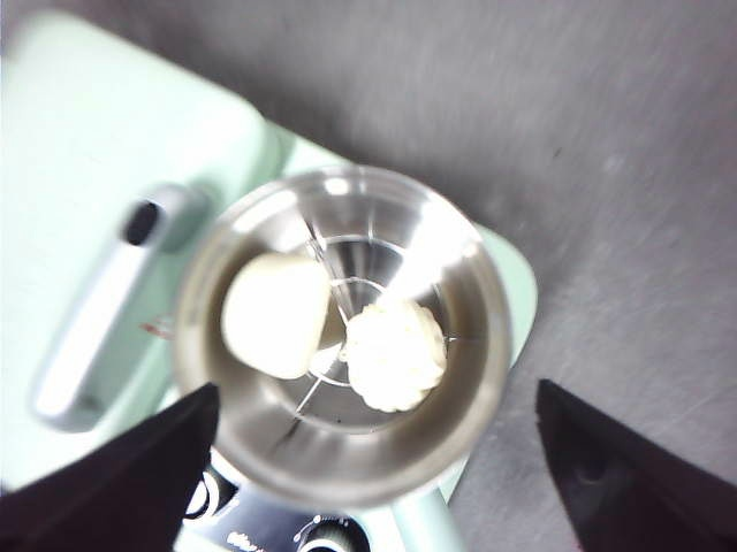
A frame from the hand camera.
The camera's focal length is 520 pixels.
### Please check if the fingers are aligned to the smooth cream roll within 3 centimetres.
nope

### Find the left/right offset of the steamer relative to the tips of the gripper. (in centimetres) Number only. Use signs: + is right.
-1.8

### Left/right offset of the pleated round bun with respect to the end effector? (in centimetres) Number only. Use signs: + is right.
0.8

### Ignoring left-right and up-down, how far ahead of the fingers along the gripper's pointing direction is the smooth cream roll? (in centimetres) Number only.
12.6

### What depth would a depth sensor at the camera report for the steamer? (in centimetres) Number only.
28.0

